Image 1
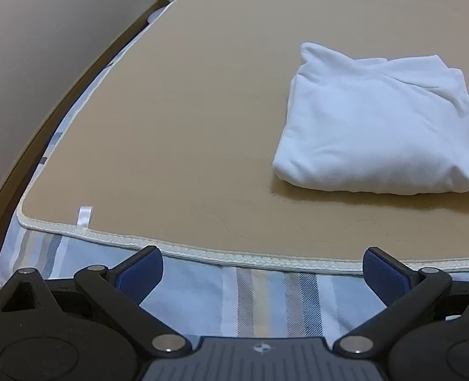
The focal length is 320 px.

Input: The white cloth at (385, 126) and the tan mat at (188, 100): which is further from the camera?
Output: tan mat
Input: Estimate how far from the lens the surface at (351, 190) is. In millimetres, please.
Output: 337
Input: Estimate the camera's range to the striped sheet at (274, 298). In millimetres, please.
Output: 299
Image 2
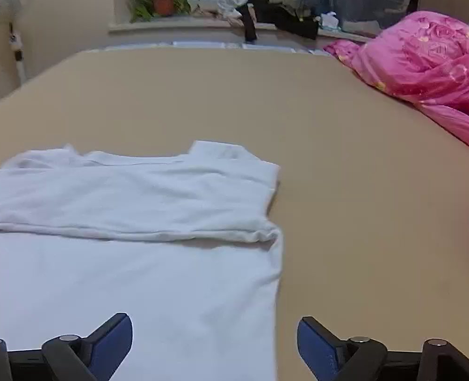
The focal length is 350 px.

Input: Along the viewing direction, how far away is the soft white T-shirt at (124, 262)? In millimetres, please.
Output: 367
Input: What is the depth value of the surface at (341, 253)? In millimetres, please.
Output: 419
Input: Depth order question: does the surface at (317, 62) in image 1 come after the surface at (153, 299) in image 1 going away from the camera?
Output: yes
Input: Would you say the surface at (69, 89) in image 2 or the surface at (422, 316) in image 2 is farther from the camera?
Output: surface at (69, 89) in image 2
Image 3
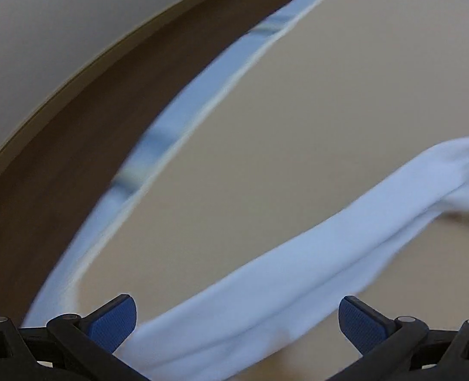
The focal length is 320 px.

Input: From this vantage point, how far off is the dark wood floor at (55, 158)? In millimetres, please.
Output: 980
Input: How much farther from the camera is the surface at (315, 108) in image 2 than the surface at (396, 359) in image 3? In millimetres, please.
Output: 799
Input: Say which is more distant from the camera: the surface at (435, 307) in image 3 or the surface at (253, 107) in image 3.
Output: surface at (253, 107) in image 3
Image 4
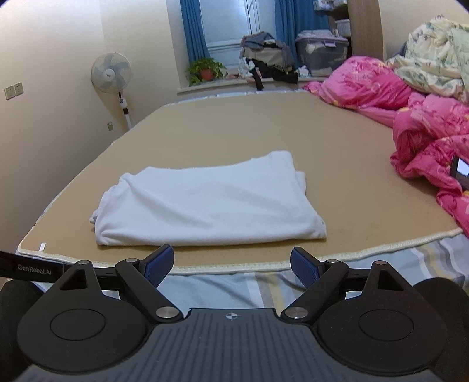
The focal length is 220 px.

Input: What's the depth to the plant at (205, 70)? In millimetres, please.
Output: 2256
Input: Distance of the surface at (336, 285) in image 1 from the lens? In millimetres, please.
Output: 292
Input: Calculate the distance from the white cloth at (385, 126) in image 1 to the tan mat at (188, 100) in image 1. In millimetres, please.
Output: 320
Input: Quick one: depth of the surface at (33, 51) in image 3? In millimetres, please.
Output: 830
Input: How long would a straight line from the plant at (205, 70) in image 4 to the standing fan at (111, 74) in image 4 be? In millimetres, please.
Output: 1097
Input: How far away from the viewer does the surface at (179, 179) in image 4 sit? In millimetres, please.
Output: 528
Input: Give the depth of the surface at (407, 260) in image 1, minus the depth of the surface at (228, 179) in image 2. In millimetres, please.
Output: -232
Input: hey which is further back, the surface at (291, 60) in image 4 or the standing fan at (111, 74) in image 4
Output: surface at (291, 60) in image 4
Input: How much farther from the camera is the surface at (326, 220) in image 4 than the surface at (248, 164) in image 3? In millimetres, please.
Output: 85
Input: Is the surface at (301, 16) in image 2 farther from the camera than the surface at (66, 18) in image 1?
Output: yes
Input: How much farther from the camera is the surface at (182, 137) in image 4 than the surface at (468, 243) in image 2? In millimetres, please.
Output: 456
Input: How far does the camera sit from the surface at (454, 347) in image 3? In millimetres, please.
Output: 64
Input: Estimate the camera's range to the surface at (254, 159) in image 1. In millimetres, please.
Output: 407
